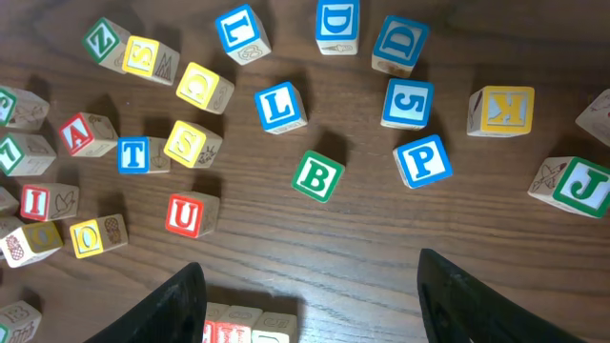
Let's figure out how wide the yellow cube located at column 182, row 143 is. 1.6 inches
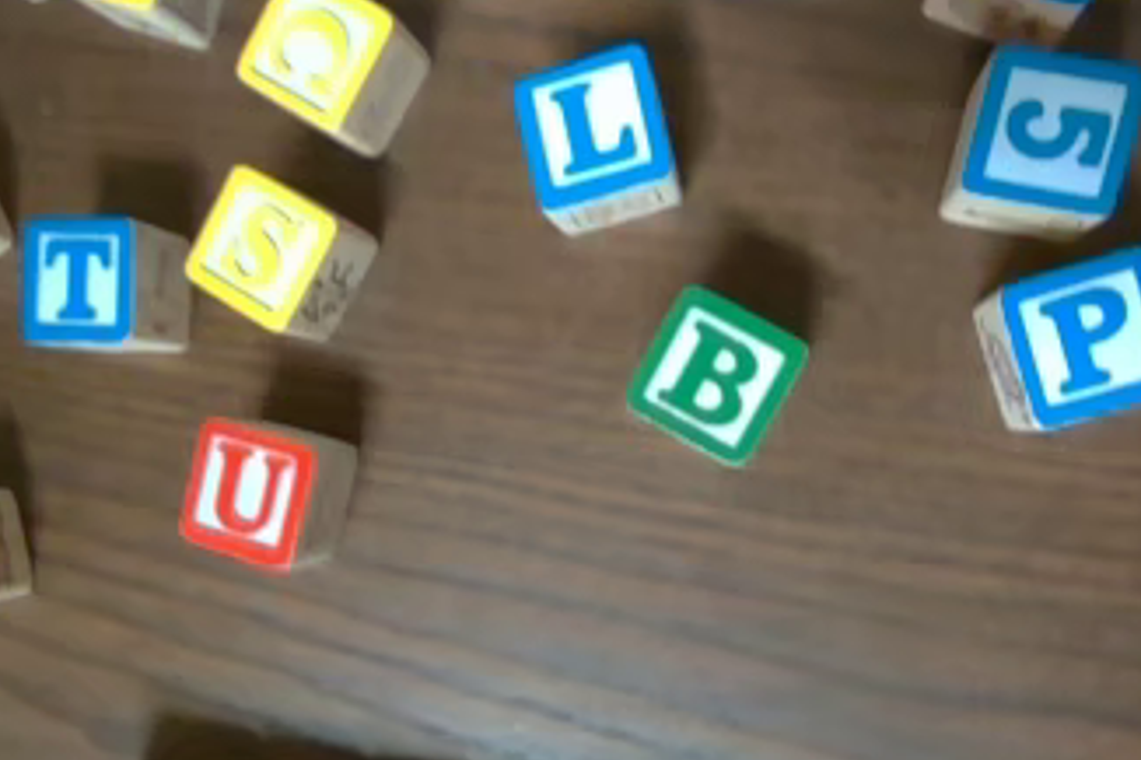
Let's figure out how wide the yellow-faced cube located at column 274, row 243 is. 1.6 inches
